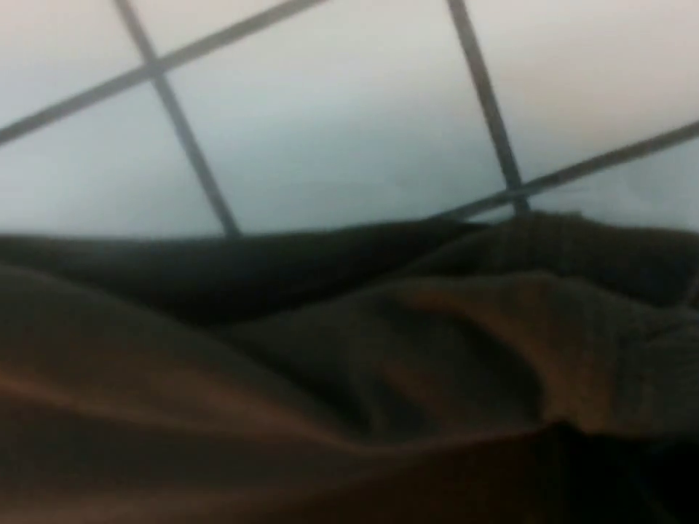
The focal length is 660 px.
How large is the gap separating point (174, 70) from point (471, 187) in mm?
52

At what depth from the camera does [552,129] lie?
105 millimetres

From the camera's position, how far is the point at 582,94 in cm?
10.3

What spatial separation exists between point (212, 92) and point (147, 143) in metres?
0.014

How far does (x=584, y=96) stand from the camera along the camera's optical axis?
0.103 m

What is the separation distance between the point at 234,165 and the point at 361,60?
0.027 m

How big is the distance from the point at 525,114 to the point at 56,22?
0.076 metres

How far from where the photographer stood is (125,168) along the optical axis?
11.4cm

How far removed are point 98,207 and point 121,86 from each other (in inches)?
0.84

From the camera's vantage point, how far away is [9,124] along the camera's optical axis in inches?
4.45

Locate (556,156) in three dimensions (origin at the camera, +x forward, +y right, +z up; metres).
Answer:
(0.106, 0.033, 0.017)

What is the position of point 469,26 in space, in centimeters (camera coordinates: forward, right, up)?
(10.2, 1.8, 3.6)

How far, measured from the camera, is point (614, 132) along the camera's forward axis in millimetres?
104

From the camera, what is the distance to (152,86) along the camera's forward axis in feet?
0.358

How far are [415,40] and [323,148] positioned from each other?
0.022m

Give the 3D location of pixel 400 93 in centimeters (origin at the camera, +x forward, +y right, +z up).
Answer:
(10.6, 0.8, 2.7)

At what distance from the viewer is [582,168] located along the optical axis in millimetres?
107

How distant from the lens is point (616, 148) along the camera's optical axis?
0.105m
